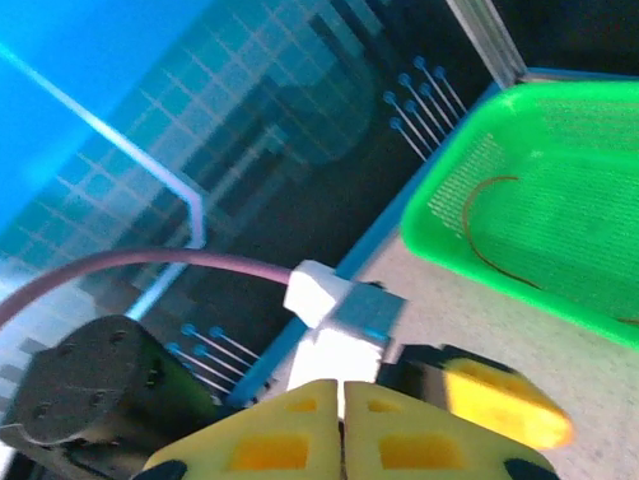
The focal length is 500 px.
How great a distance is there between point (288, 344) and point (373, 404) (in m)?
0.73

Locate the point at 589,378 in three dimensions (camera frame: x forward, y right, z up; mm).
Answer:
(465, 256, -131)

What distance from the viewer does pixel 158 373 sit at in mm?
206

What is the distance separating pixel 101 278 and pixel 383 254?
39.7cm

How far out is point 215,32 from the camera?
0.62m

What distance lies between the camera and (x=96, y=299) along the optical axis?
2.214 ft

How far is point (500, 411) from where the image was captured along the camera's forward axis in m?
0.24

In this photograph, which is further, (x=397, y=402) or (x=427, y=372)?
(x=427, y=372)

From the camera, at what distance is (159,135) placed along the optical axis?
0.64m

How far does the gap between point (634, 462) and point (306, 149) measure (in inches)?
20.95

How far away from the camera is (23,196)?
0.59m

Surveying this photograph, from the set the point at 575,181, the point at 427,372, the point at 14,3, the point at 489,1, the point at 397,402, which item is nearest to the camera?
the point at 397,402

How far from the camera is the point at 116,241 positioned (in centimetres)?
66.0

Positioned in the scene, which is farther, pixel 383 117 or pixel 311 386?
pixel 383 117

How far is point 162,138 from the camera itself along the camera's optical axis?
638 mm

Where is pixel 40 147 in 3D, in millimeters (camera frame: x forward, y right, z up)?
(584, -326, 109)

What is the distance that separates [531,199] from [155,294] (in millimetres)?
522

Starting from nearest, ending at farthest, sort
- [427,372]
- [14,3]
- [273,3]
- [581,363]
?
[427,372], [581,363], [14,3], [273,3]

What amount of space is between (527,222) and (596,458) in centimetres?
27.8

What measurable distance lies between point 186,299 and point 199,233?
102 millimetres

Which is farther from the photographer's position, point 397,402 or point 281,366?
point 281,366

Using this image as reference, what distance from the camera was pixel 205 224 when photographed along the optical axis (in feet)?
2.31

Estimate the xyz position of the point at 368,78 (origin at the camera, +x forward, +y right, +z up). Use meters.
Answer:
(0.732, 0.073, 0.241)
